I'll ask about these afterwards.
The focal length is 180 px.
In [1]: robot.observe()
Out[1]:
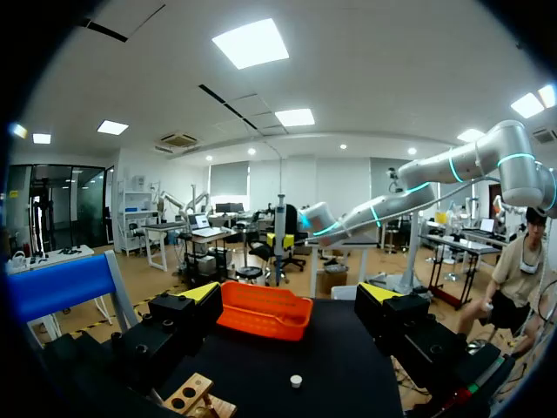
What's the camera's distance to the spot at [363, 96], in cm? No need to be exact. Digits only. 200
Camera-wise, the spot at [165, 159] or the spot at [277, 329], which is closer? spot at [277, 329]
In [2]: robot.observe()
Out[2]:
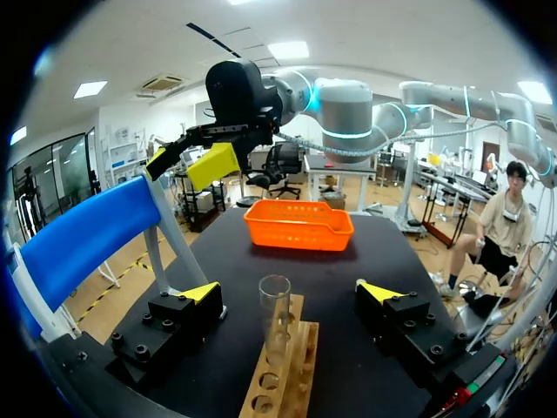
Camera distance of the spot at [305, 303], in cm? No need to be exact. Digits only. 33
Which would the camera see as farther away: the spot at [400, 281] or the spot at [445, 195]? spot at [445, 195]
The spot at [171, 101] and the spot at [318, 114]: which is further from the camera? spot at [171, 101]
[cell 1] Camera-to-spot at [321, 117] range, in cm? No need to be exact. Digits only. 285
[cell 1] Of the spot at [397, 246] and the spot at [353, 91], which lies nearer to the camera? spot at [353, 91]
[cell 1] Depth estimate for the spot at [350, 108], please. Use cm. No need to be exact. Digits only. 242
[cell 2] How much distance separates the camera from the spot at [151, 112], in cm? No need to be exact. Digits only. 344
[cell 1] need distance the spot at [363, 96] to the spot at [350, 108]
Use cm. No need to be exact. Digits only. 43
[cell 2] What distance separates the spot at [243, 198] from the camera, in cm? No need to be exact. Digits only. 211
